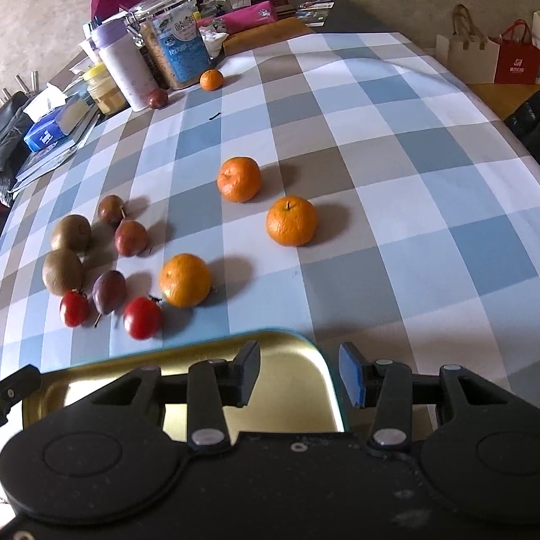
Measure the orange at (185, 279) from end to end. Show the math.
Actual size: about 4.2 cm
Opposite edges: (185, 253), (185, 307)
Apparent size = 307 - 253 = 54 px
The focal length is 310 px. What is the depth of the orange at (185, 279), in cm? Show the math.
Distance from the camera = focal length * actual size / apparent size = 310 * 4.2 / 54 = 24.1 cm
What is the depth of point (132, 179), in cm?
35.6
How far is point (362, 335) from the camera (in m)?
0.214
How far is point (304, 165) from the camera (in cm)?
30.0
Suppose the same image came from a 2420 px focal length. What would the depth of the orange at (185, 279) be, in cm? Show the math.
Distance from the camera = focal length * actual size / apparent size = 2420 * 4.2 / 54 = 188.2 cm
